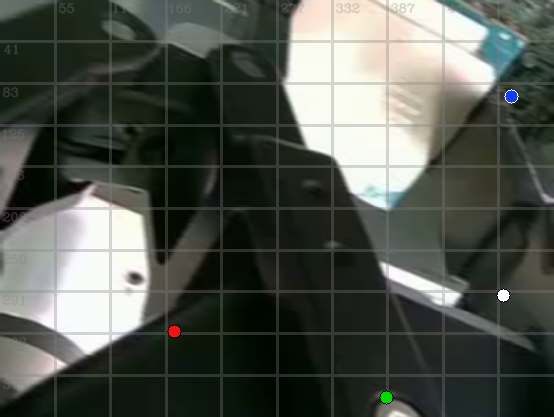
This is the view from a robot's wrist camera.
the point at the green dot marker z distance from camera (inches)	2.6
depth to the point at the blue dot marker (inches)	14.6
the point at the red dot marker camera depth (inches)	2.9
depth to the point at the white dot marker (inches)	4.5
